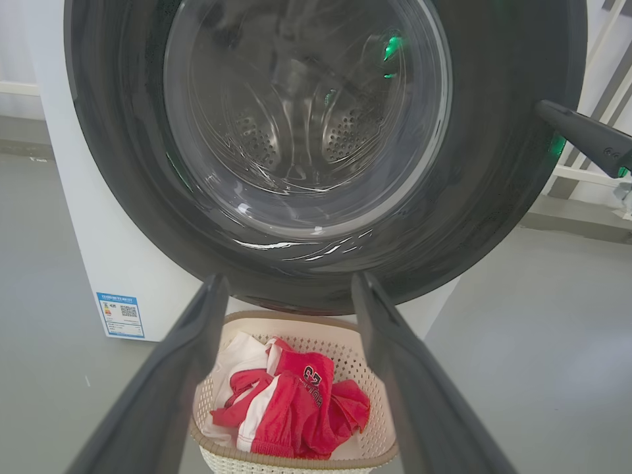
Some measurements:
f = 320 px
Distance of point (193, 457) from the lens? A rough figure will do. Answer in a sentence.

Relative to the camera, point (193, 457) sits at a depth of 422 millimeters.

Quick one: depth of point (317, 139)? A rough figure will do. Answer in a sentence.

From the lens, point (317, 139) is about 403 millimeters away.

I need the actual distance from point (592, 180) to point (317, 139), not the on-screen one. A rough figure will do. Answer in a sentence.

The straight-line distance between point (592, 180) and point (317, 139) is 1350 millimeters.

Give me the range from the camera to point (592, 180). A rough figure will do. Answer in a sentence.

The distance from the camera to point (592, 180) is 1261 millimeters.

Point (502, 106) is how far from the camera? A rough figure will do. Answer in a sentence.

In this image, the depth of point (502, 106) is roughly 312 millimeters.

